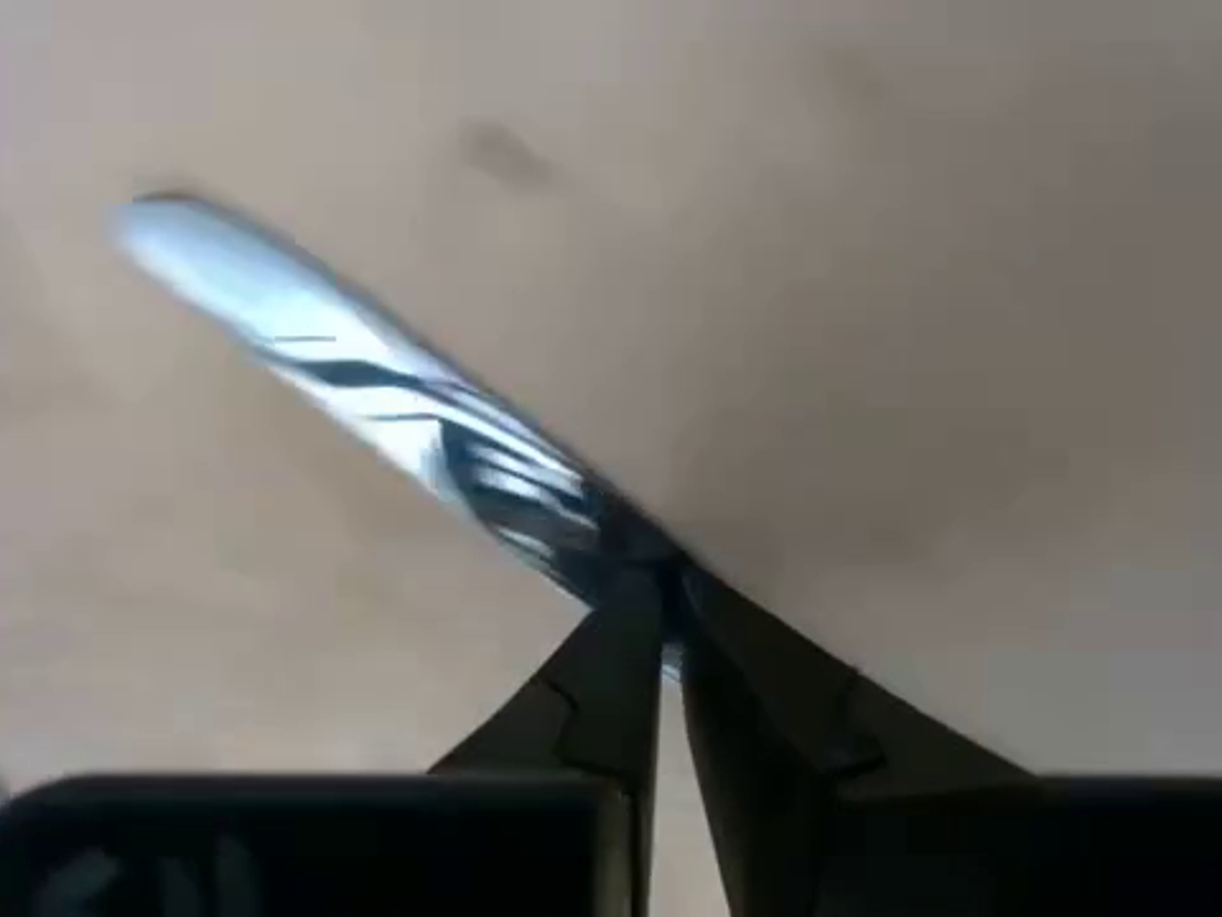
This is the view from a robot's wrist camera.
Input: Need the handle's length.
A) 0.178 m
B) 0.088 m
C) 0.043 m
D) 0.363 m
Output: B) 0.088 m
Input: What distance separates the handle from the camera?
A) 0.047 m
B) 0.073 m
C) 0.113 m
Output: C) 0.113 m
